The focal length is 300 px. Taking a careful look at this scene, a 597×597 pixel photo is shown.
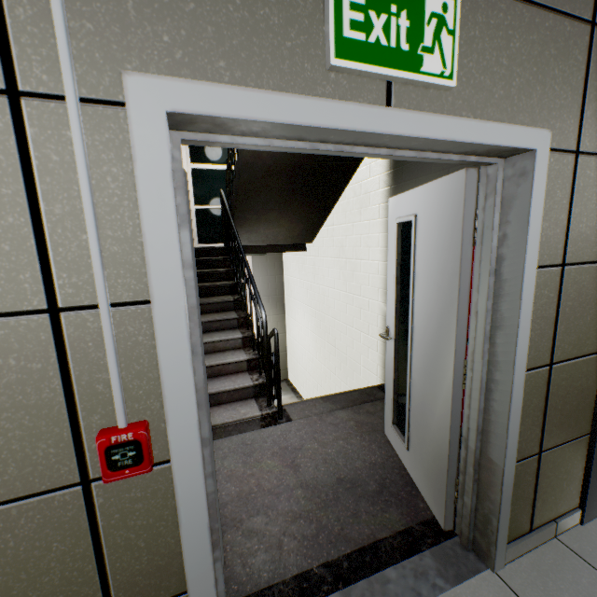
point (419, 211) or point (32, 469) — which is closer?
point (32, 469)

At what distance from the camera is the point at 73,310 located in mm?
774

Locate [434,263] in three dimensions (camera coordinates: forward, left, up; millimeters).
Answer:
(1766, -803, 207)

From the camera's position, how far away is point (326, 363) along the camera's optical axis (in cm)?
546

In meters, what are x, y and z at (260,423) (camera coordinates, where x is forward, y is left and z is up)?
(2.89, 0.37, -1.21)

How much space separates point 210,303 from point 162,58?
343 centimetres

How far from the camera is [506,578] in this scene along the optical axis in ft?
5.10

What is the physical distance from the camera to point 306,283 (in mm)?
6016

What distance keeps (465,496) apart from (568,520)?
0.72m

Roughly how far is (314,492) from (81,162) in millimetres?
2316

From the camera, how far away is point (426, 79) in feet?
3.23

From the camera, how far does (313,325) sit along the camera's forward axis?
5.85m

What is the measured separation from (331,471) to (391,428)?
0.65 metres

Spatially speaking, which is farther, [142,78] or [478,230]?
[478,230]

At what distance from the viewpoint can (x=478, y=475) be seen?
162 centimetres

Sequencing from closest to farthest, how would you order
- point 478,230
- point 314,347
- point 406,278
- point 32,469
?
point 32,469 → point 478,230 → point 406,278 → point 314,347

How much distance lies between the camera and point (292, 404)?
3.32m

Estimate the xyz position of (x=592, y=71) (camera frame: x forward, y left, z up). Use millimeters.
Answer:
(1283, -1265, 976)

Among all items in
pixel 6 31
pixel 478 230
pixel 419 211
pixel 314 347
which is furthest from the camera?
pixel 314 347

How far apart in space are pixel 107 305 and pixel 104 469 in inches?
18.0

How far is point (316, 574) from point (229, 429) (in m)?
1.42

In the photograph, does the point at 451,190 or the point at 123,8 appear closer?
the point at 123,8

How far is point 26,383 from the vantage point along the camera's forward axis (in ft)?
2.51
